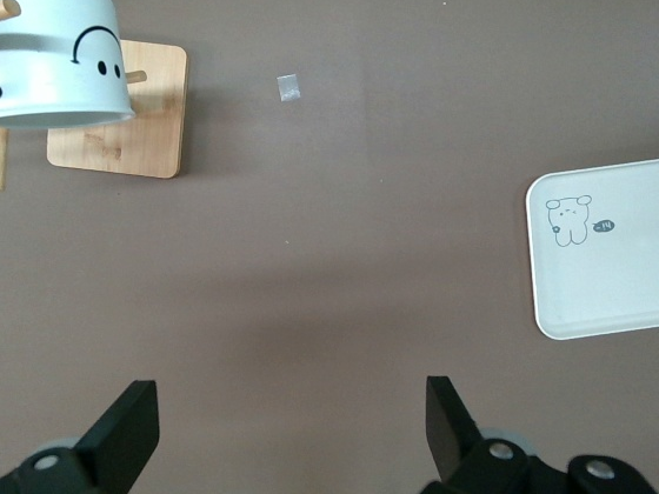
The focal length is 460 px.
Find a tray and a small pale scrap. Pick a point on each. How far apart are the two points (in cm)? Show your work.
Tray: at (611, 228), depth: about 58.4 cm
Small pale scrap: at (287, 82), depth: about 55.9 cm
Difference across the image: about 45.3 cm
Depth difference = 58.4 - 55.9 = 2.5 cm
Total distance = sqrt(difference across the image^2 + depth difference^2) = sqrt(45.3^2 + 2.5^2) = 45.4 cm
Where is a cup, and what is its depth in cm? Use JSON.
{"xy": [50, 65], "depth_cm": 27.5}
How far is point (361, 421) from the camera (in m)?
0.60
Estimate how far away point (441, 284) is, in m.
0.59
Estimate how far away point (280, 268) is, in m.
0.58
